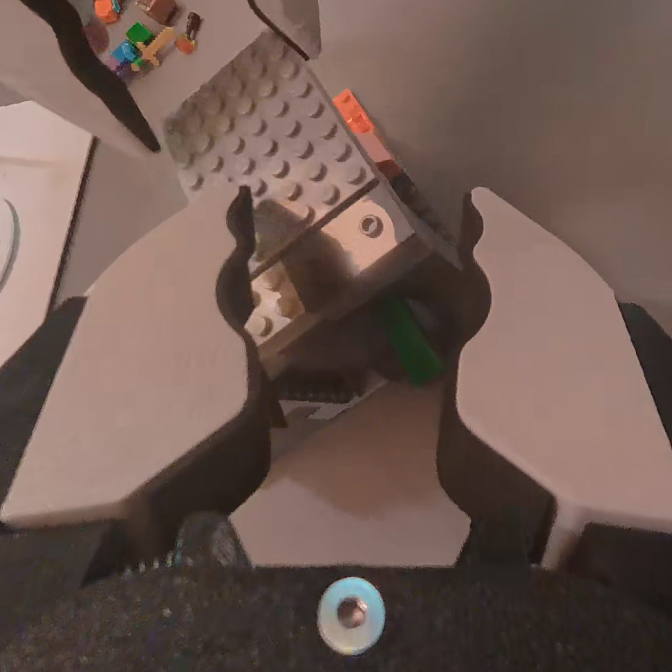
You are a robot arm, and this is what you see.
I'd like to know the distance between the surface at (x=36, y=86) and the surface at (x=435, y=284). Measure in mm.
116 millimetres
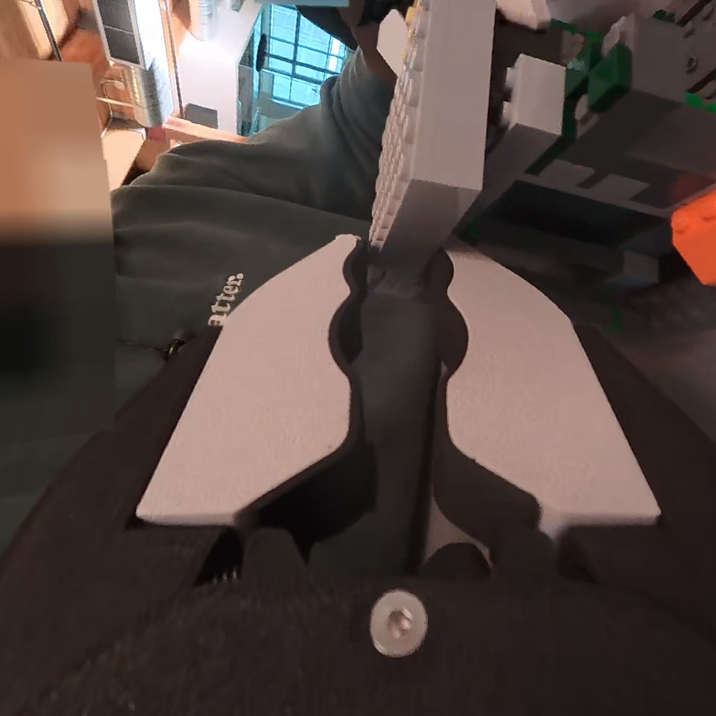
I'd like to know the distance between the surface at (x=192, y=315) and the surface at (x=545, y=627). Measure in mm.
373 millimetres
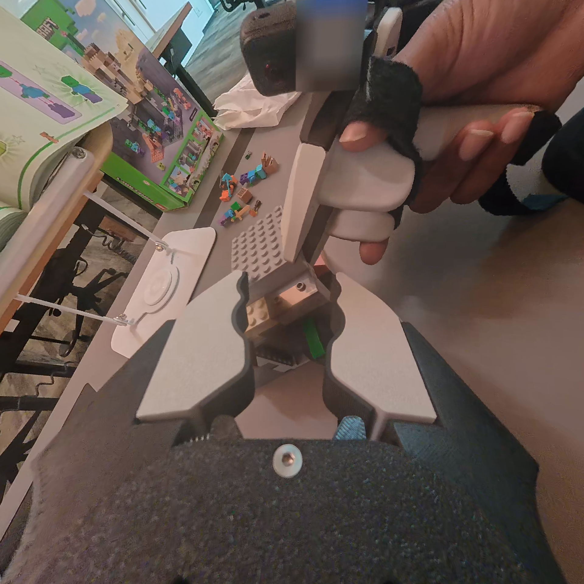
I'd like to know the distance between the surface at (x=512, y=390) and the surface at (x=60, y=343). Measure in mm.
3071 millimetres
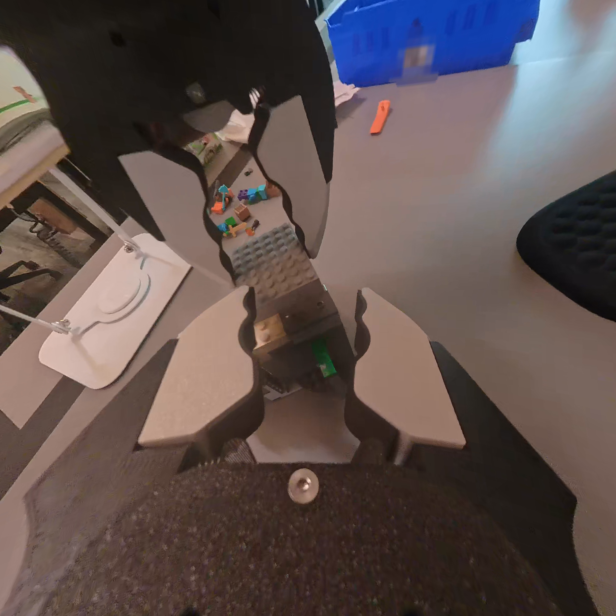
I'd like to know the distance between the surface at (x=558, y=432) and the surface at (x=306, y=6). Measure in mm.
256 millimetres
